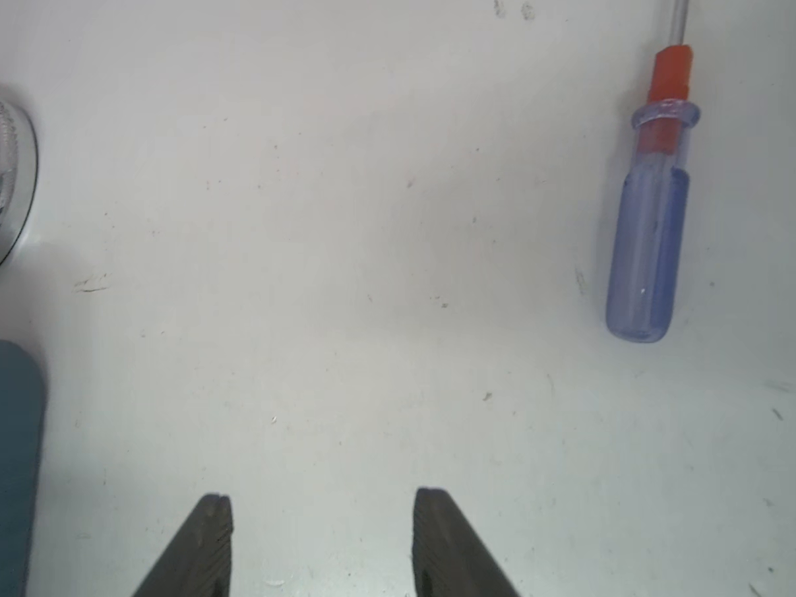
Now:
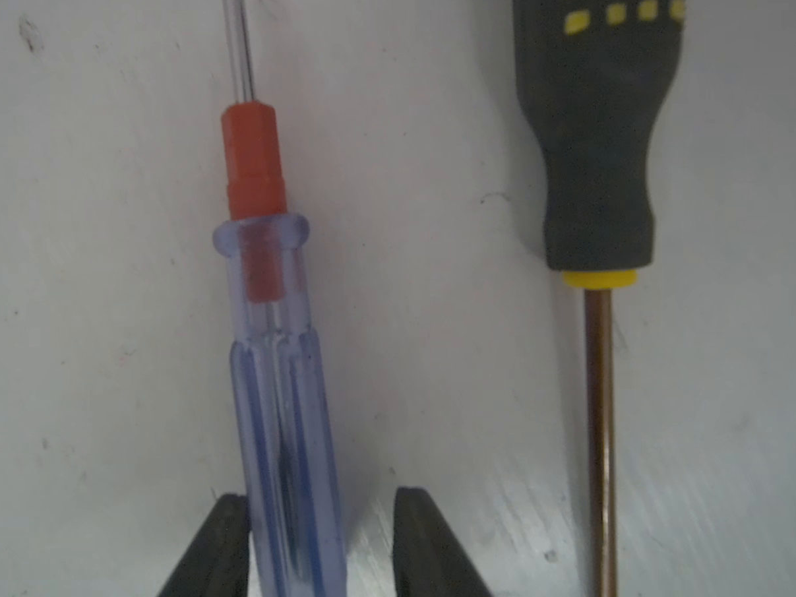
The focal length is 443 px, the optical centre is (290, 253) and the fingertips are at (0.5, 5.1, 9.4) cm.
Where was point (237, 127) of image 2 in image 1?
[665, 58]
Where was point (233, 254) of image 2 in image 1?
[642, 126]
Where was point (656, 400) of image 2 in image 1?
out of view
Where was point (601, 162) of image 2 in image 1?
out of view
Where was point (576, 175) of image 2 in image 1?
out of view
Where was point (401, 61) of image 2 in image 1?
[785, 43]
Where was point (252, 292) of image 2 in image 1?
[656, 143]
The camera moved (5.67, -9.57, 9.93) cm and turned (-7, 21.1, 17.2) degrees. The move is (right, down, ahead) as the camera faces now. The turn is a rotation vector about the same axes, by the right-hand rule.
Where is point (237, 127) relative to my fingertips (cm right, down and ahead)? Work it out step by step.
Match in image 1: (665, 58)
Lens distortion: small
Corrected for the turn = (665, 58) rotated by (7, -21.1, -17.2) degrees = (393, -37)
Disparity in y = -37 - 127 = -164 px
Pixels from centre = -37 - 253 = -290 px
Depth = (focal length × move down - pixels from centre × move ahead) / disparity = (443 × (-9.57) - (-290) × 9.93) / (-164) = (-4239.51 - (-2879.7)) / (-164) = -1359.81 / (-164) = 8.3 cm
Right of the camera ≈ -1.0 cm
Down from the camera ≈ -2.2 cm
Offset = (right, down, depth) - fingertips = (-1.0, -2.2, 8.3) - (0.5, 5.1, 9.4) = (-1.5, -7.3, -1.1) cm
Between the fingers? no
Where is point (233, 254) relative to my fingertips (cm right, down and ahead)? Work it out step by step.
Match in image 1: (642, 126)
Lens distortion: small
Corrected for the turn = (642, 126) rotated by (7, -21.1, -17.2) degrees = (390, 28)
Disparity in y = 28 - 254 = -226 px
Pixels from centre = 28 - 253 = -225 px
Depth = (focal length × move down - pixels from centre × move ahead) / disparity = (443 × (-9.57) - (-225) × 9.93) / (-226) = (-4239.51 - (-2234.25)) / (-226) = -2005.26 / (-226) = 8.9 cm
Right of the camera = (x - centre x) × depth / focal length = (233 - 290) × 8.9 / 443 = -1.1 cm
Down from the camera = (y - centre y) × depth / focal length = (254 - 253) × 8.9 / 443 = 0.0 cm
Offset = (right, down, depth) - fingertips = (-1.1, 0.0, 8.9) - (0.5, 5.1, 9.4) = (-1.6, -5.1, -0.5) cm
Between the fingers? no
